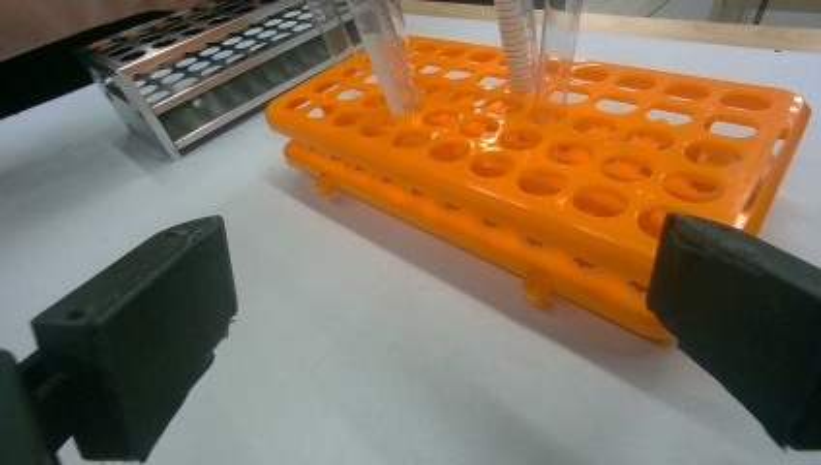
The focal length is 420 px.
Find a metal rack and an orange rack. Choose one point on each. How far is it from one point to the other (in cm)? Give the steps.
Metal rack: at (194, 59), depth ≈ 32.6 cm
Orange rack: at (543, 165), depth ≈ 16.7 cm
Gap in the image plane ≈ 24.6 cm
Depth gap = 32.6 − 16.7 = 15.9 cm
Straight-line distance = √(gap in the image plane² + depth gap²) = √(24.6² + 15.9²) = 29.3 cm
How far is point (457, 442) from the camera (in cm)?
14.4
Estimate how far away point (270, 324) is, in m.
0.20
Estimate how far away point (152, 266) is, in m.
0.07
